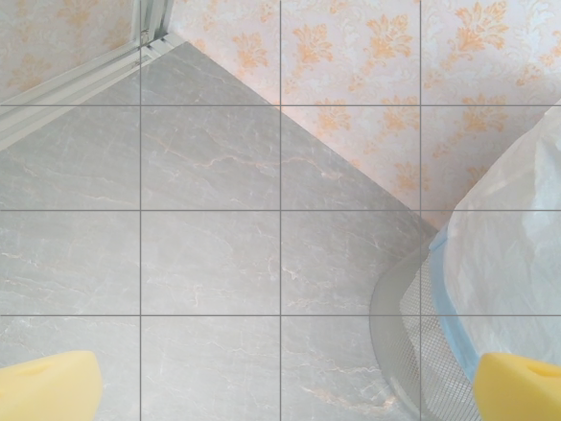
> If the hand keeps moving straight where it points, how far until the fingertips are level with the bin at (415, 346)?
approximately 8.2 inches
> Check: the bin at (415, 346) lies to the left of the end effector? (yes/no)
no
